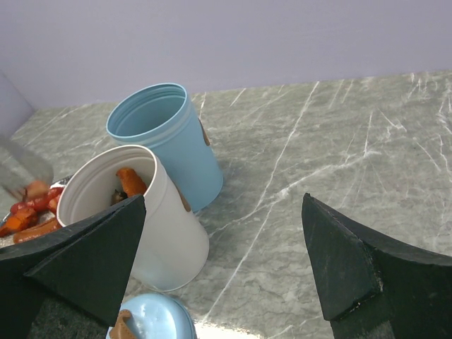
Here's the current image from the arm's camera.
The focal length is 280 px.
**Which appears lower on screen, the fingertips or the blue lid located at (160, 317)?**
The blue lid located at (160, 317)

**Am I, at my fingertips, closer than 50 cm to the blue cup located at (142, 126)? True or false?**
True

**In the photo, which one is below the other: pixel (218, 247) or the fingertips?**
Pixel (218, 247)

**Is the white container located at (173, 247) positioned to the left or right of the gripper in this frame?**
left

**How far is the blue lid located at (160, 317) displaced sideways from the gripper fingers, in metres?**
0.070 left

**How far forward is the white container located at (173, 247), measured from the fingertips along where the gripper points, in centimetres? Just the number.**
4.3

